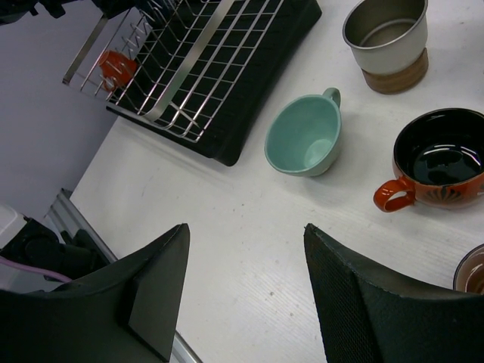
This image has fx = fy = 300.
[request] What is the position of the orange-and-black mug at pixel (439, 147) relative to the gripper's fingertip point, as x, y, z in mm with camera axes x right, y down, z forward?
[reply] (178, -53, 121)
